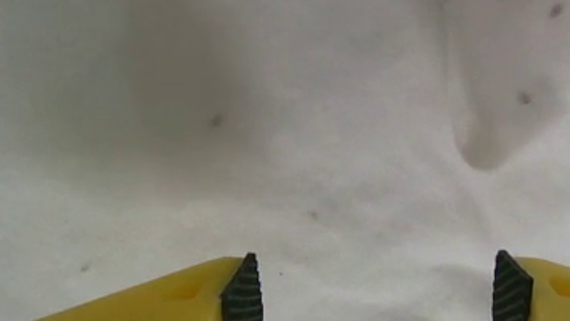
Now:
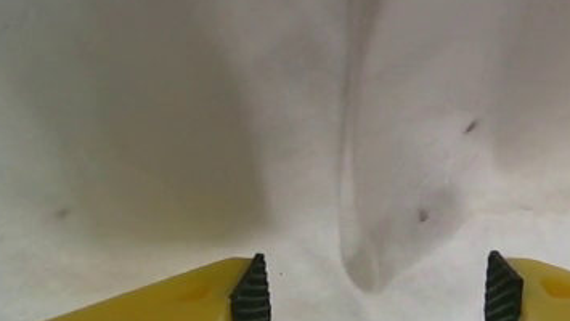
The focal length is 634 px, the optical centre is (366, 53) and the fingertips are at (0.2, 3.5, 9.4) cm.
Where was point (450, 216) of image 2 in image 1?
[547, 103]
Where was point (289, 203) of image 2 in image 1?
[402, 101]
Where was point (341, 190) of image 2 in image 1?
[448, 82]
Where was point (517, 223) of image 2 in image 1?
out of view
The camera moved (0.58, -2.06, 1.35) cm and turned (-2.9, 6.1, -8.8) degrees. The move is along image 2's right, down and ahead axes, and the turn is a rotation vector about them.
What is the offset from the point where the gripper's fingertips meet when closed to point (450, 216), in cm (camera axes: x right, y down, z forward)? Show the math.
Same point in image 1: (547, 103)
Lens distortion: small
Corrected for the turn = (547, 103) rotated by (2.9, -6.1, 8.8) degrees = (469, 91)
Shift in y = 91 - 216 = -125 px
Pixels from centre = 91 - 53 = 38 px
Depth = (focal length · move down - pixels from centre · move ahead) / shift = (634 · (-2.06) - 38 · 1.35) / (-125) = (-1306.04 - 51.3) / (-125) = -1357.34 / (-125) = 10.9 cm
Right of the camera = (x - centre x) · depth / focal length = (450 - 366) · 10.9 / 634 = 1.4 cm
Down from the camera = (y - centre y) · depth / focal length = (216 - 53) · 10.9 / 634 = 2.8 cm
Offset = (right, down, depth) - fingertips = (1.4, 2.8, 10.9) - (0.2, 3.5, 9.4) = (1.2, -0.7, 1.5) cm
Would the fingertips close on that exact spot? no
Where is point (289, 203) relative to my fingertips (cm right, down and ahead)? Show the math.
Same point in image 1: (402, 101)
Lens distortion: small
Corrected for the turn = (402, 101) rotated by (2.9, -6.1, 8.8) degrees = (329, 69)
Shift in y = 69 - 203 = -134 px
Pixels from centre = 69 - 53 = 16 px
Depth = (focal length · move down - pixels from centre · move ahead) / shift = (634 · (-2.06) - 16 · 1.35) / (-134) = (-1306.04 - 21.6) / (-134) = -1327.64 / (-134) = 9.9 cm
Right of the camera = (x - centre x) · depth / focal length = (289 - 366) · 9.9 / 634 = -1.2 cm
Down from the camera = (y - centre y) · depth / focal length = (203 - 53) · 9.9 / 634 = 2.3 cm
Offset = (right, down, depth) - fingertips = (-1.2, 2.3, 9.9) - (0.2, 3.5, 9.4) = (-1.4, -1.2, 0.5) cm
Would the fingertips close on that exact spot? maybe
